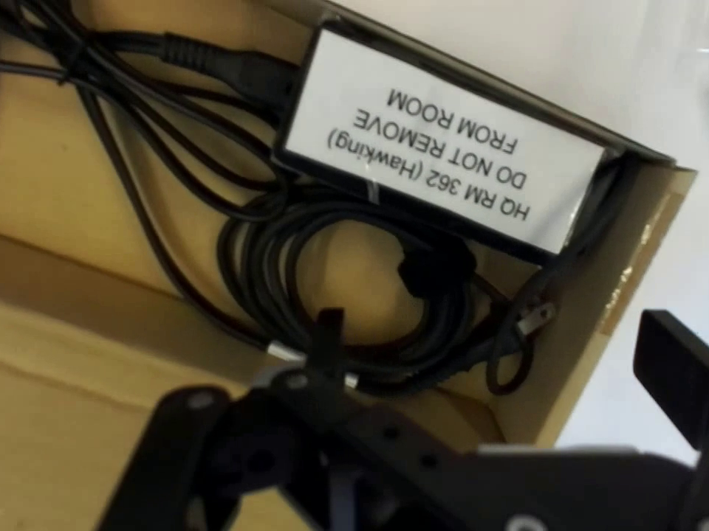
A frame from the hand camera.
Operator: From this vantage point, how far off is the big smooth white table at (613,413)?
Robot: Estimated at 262 mm.
Operator: Let me know the depth of pixel (409,397).
Robot: Roughly 218 mm.
Operator: Taking depth into account, what's the distance between the shallow tan cardboard box at (575,339) and the big smooth white table at (613,413)?
Robot: approx 96 mm
Operator: Could you check which is nearer to the camera, pixel (329,365) or the shallow tan cardboard box at (575,339)?
Robot: Pixel (329,365), by the look of it.
